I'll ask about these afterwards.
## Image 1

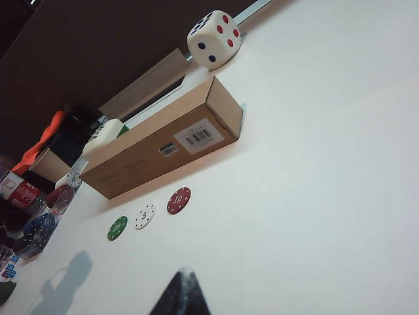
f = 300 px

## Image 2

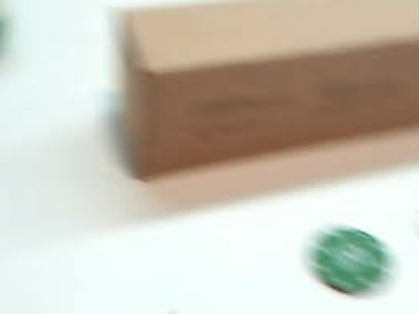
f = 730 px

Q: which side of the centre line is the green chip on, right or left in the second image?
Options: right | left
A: right
